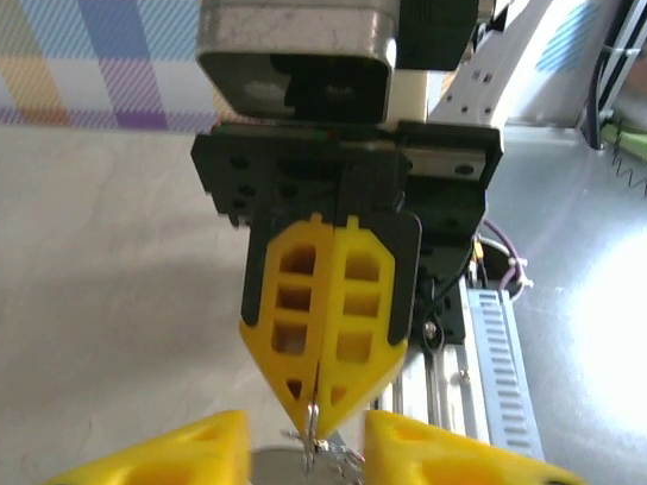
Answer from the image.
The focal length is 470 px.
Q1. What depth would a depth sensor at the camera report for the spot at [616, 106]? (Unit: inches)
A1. Approximately 26.5 inches.

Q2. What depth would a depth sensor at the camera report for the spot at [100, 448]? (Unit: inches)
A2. Approximately 14.5 inches.

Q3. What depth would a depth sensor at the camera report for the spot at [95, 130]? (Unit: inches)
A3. Approximately 27.7 inches.

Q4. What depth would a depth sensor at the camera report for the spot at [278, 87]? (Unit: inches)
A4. Approximately 4.5 inches.

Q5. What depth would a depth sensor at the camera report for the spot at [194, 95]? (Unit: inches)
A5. Approximately 29.3 inches.

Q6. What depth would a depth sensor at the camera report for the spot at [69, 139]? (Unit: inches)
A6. Approximately 26.9 inches.

